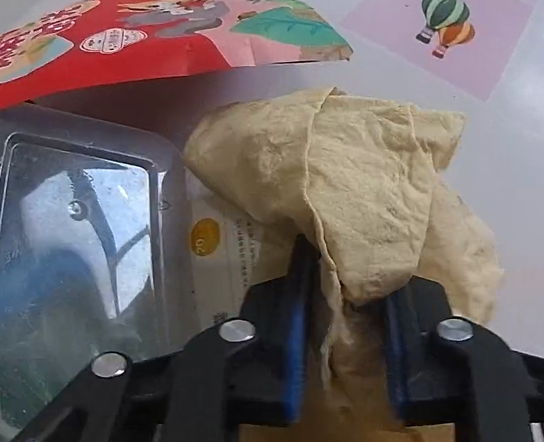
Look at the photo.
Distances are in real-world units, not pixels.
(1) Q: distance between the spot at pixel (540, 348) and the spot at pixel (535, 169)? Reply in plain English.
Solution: Close to 0.089 m.
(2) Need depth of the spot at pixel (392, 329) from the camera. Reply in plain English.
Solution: Close to 0.084 m.
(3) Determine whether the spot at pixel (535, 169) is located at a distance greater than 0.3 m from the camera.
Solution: no
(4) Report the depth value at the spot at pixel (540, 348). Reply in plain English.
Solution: I'd say 0.154 m.
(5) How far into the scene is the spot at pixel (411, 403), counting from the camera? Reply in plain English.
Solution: 0.069 m from the camera.
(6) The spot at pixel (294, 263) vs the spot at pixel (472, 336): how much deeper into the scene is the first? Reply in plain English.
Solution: 0.028 m, approximately.
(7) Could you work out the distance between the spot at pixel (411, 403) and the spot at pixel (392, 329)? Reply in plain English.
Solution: Somewhere around 0.019 m.
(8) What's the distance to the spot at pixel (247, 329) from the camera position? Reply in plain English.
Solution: Roughly 0.084 m from the viewpoint.
